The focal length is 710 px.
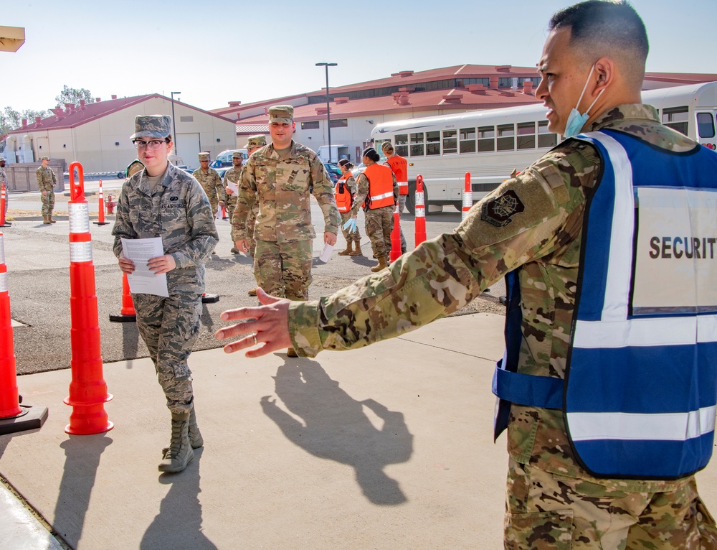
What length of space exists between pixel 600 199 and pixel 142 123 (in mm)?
3386

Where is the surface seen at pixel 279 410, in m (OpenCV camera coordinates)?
(-0.56, 0.95, 4.98)

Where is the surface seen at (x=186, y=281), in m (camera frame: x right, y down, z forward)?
(-1.04, 0.04, 4.29)

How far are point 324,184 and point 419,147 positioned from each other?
720 inches

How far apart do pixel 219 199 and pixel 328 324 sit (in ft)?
43.6

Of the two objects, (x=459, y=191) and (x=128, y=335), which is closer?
(x=128, y=335)

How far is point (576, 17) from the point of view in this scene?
6.16 feet

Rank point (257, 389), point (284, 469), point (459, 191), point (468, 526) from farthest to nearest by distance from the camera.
point (459, 191) > point (257, 389) > point (284, 469) > point (468, 526)

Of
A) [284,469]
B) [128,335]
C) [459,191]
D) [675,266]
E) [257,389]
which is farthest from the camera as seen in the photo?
[459,191]

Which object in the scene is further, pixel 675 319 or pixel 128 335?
pixel 128 335

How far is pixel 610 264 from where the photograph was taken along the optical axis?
5.54 ft

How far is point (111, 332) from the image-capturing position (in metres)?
7.29

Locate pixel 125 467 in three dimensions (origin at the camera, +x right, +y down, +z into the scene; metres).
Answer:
(-1.34, 1.10, 4.06)

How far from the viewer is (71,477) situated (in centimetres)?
389

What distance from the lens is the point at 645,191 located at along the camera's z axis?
1.70 metres

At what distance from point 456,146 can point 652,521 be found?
70.9 ft

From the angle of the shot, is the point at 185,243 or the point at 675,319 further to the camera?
the point at 185,243

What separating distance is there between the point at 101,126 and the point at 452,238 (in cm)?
7305

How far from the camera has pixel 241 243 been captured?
21.8 feet

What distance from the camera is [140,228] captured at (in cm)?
439

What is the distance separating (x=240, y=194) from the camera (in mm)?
6898

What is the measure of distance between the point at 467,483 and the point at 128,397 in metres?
2.69

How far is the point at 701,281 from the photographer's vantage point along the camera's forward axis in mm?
1793
